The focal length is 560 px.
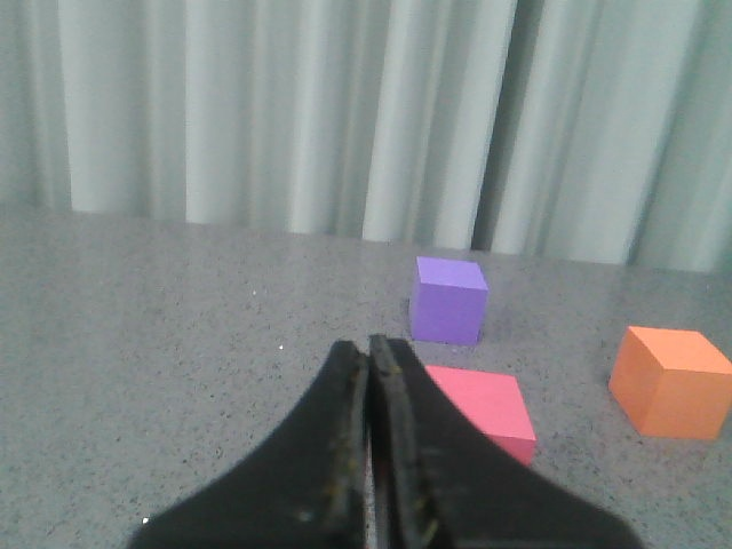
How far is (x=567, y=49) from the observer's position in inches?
26.40

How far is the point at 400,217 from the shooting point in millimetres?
749

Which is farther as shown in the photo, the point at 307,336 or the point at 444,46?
the point at 444,46

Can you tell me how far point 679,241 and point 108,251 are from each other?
0.736 m

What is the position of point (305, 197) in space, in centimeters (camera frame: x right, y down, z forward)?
(-7.9, -6.7, 72.1)

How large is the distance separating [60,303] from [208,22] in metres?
0.349

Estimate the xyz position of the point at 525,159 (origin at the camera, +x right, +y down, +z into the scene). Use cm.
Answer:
(20.1, -11.3, 71.2)

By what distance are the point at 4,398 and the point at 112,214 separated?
14.92 inches

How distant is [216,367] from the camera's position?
0.446 metres

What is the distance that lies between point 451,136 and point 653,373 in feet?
1.275

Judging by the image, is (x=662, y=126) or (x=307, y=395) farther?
(x=662, y=126)

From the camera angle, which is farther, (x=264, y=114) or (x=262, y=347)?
(x=264, y=114)

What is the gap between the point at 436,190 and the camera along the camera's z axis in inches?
29.19

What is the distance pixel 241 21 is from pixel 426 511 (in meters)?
0.687

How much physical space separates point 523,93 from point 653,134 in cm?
16.8

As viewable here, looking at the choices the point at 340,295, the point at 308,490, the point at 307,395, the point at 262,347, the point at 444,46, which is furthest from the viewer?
the point at 444,46

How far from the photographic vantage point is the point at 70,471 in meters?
0.336

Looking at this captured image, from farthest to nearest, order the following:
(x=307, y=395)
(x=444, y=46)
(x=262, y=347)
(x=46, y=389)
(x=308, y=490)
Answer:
1. (x=444, y=46)
2. (x=262, y=347)
3. (x=46, y=389)
4. (x=307, y=395)
5. (x=308, y=490)

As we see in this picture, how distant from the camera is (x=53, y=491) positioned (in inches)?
12.67

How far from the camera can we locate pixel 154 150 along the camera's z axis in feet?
2.411

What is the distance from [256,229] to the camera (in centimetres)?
73.7

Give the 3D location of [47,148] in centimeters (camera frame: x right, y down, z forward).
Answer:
(-41.1, -13.0, 72.8)

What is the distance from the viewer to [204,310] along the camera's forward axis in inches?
20.71
